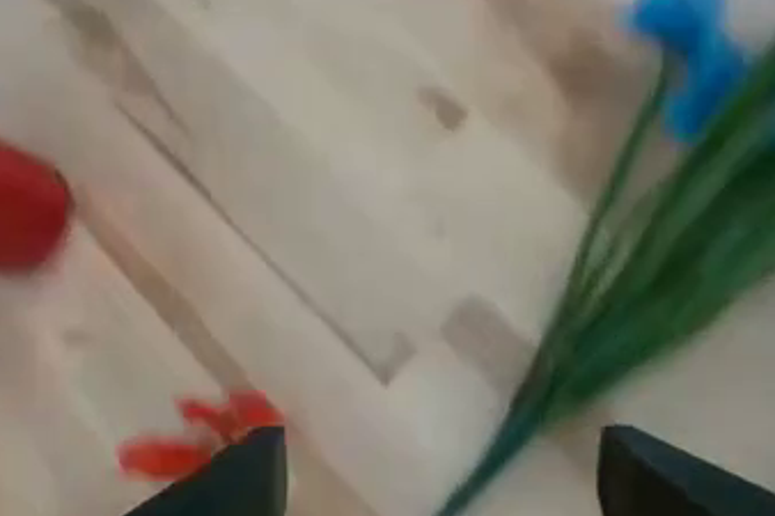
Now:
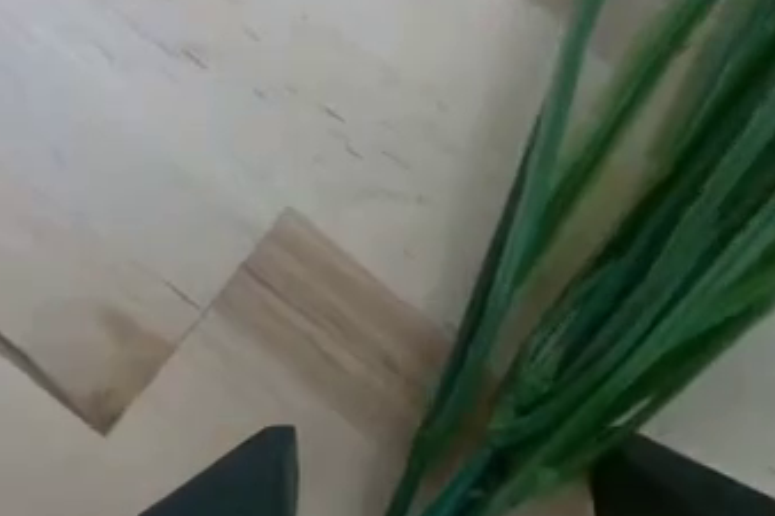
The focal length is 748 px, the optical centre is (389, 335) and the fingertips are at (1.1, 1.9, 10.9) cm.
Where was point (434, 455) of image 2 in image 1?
[524, 394]
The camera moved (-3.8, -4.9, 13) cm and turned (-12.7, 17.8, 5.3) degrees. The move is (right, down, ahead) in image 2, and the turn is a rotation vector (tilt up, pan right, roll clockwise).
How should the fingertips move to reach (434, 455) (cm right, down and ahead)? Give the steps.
Same point in image 1: (524, 394)
Lens distortion: small
Corrected for the turn = (524, 394) rotated by (12.7, -17.8, -5.3) degrees = (286, 224)
Shift in y = 224 − 455 = -231 px
Pixels from centre = 224 − 335 = -111 px
Depth = (focal length × move down − pixels from centre × move ahead) / shift = (748 × (-4.9) − (-111) × 13) / (-231) = (-3665.2 − (-1443)) / (-231) = -2222.2 / (-231) = 9.6 cm
Right of the camera = (x − centre x) × depth / focal length = (434 − 389) × 9.6 / 748 = 0.6 cm
Down from the camera = (y − centre y) × depth / focal length = (455 − 335) × 9.6 / 748 = 1.5 cm
Offset = (right, down, depth) − fingertips = (0.6, 1.5, 9.6) − (1.1, 1.9, 10.9) = (-0.5, -0.4, -1.3) cm
Is that point where the fingertips would close? yes
